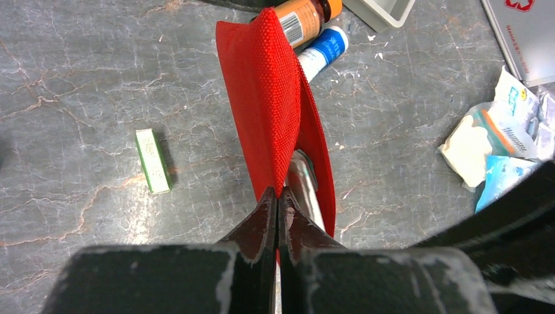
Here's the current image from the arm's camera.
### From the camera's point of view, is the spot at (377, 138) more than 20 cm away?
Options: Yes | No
Yes

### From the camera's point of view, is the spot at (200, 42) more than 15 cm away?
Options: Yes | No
Yes

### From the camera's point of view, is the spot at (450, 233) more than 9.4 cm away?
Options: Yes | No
Yes

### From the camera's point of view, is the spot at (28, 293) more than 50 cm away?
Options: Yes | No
No

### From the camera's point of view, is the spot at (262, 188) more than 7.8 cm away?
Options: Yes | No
Yes

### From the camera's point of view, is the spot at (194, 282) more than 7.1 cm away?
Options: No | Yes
No

